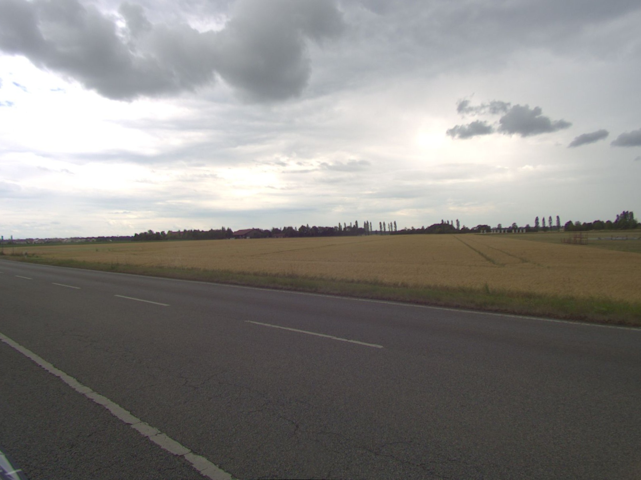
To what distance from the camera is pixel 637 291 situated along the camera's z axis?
11894mm

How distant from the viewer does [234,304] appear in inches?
379

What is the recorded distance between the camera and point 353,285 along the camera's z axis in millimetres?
13396

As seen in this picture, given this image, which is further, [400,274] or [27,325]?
[400,274]

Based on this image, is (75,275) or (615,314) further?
(75,275)

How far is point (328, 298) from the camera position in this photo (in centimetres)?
1096

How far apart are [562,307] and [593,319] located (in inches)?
26.1

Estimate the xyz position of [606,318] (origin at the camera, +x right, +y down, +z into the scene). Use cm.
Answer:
(524, 140, 767)

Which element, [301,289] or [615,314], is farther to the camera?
[301,289]

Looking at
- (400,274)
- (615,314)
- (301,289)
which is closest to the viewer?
(615,314)

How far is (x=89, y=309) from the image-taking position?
8.85 meters

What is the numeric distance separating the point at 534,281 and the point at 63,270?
25335 millimetres

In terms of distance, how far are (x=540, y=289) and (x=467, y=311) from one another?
513 cm

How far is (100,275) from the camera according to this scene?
66.3 ft

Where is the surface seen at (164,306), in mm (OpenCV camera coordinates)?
(-3763, 1567, 9456)

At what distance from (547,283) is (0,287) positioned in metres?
19.3

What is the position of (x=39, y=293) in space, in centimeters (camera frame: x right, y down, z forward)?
(-888, 163, 1212)

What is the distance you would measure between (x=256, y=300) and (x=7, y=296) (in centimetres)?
785

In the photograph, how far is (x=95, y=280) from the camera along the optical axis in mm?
16825

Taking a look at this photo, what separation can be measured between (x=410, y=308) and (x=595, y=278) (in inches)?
402

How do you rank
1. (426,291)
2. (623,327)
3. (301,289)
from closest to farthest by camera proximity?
(623,327) < (426,291) < (301,289)

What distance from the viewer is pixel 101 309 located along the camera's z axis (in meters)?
9.11

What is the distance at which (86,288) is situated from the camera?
13706mm
